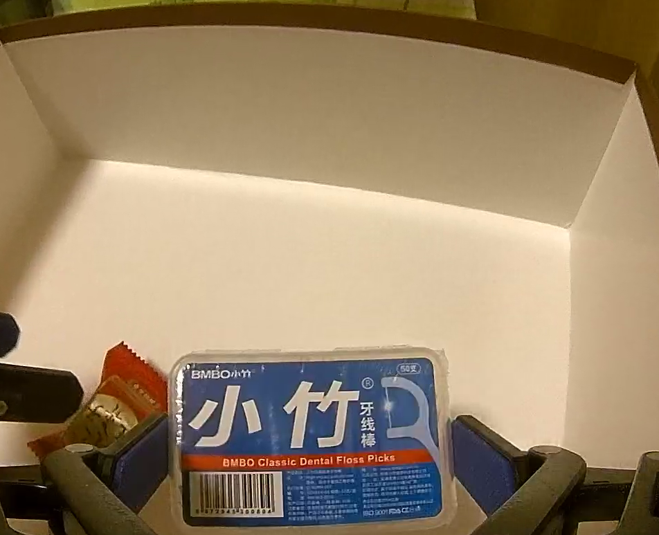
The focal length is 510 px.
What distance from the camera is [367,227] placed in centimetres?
27.9

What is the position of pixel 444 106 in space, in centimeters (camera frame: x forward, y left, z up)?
(22.7, -5.3, 7.5)

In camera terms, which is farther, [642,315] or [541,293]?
[541,293]

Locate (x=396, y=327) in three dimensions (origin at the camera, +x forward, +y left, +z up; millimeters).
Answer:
(246, -32, -29)

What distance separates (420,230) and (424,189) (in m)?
0.02

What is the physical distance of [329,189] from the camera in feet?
0.96

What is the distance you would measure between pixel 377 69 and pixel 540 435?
179mm

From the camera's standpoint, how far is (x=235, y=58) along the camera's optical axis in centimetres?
23.1

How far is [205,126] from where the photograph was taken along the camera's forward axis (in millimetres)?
275

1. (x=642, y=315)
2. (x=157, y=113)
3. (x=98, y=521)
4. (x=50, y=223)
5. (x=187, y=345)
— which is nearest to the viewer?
(x=98, y=521)

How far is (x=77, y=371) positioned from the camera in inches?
9.40

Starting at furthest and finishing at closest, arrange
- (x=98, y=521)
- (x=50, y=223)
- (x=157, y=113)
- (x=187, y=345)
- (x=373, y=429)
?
1. (x=50, y=223)
2. (x=157, y=113)
3. (x=187, y=345)
4. (x=373, y=429)
5. (x=98, y=521)

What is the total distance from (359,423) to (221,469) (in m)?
0.04

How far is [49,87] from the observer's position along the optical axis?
26.8 centimetres

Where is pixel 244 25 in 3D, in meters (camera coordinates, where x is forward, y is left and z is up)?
(0.215, 0.037, 0.110)

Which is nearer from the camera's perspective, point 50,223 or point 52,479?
point 52,479

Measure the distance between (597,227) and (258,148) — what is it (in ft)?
0.59

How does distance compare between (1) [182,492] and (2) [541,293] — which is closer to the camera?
(1) [182,492]

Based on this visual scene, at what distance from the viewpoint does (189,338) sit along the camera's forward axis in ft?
0.81

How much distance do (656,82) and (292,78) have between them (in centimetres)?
55.7

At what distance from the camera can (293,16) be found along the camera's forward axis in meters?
0.21

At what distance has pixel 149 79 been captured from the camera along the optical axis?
0.25 m

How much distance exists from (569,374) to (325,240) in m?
0.14
